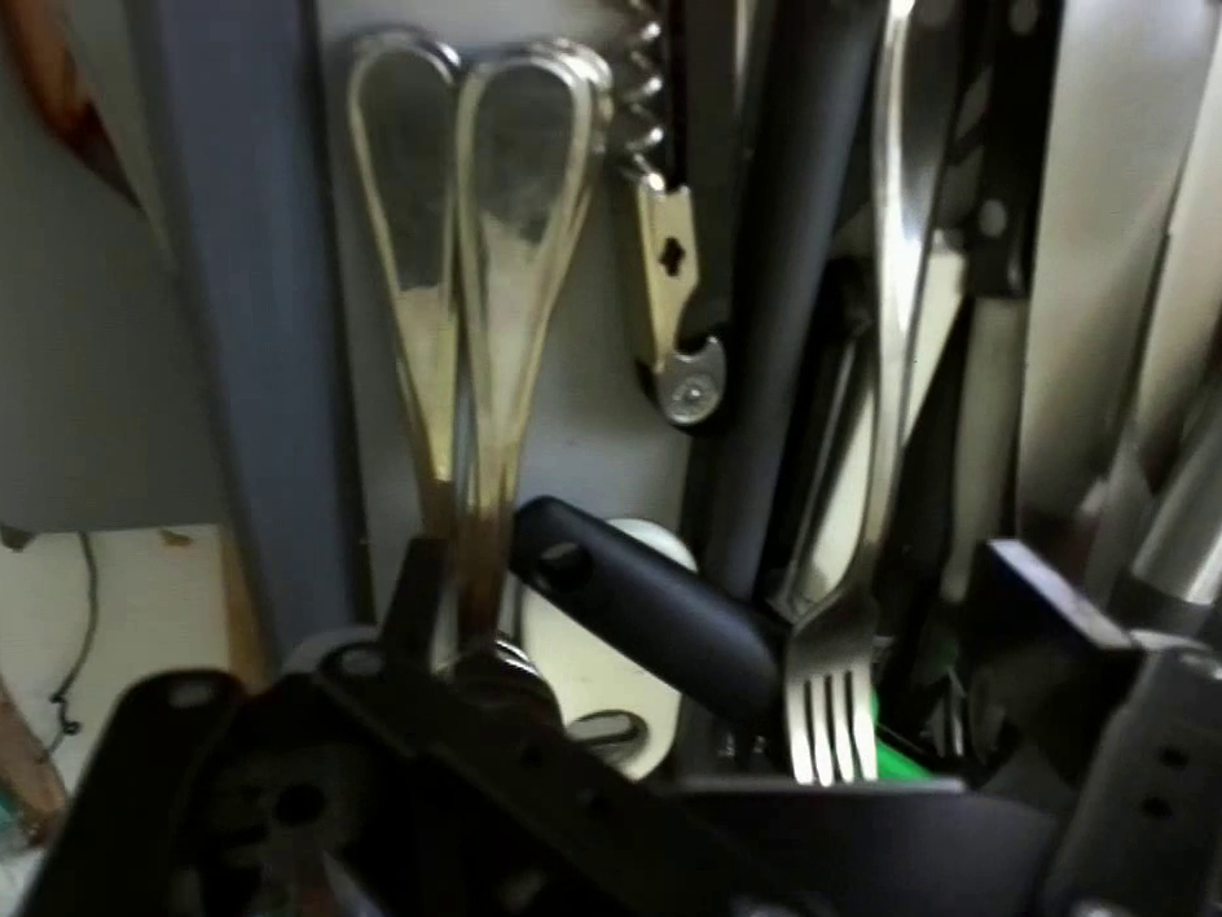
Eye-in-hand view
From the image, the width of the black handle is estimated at 26 mm.
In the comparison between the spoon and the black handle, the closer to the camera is the spoon.
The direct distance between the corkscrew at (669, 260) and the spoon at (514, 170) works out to 37 mm.
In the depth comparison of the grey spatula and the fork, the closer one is the grey spatula.
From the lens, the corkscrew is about 193 mm away.
